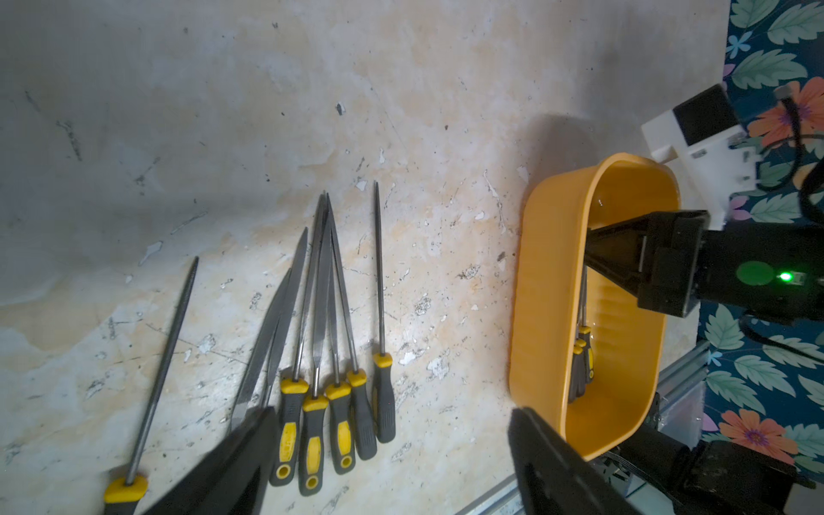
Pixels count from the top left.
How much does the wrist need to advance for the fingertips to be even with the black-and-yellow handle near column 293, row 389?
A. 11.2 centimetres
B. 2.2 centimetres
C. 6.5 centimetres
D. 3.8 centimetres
C.
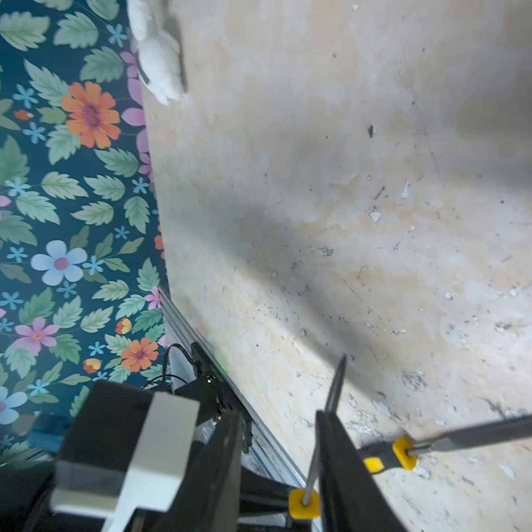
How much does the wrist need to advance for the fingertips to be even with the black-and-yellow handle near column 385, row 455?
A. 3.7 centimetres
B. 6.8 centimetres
B.
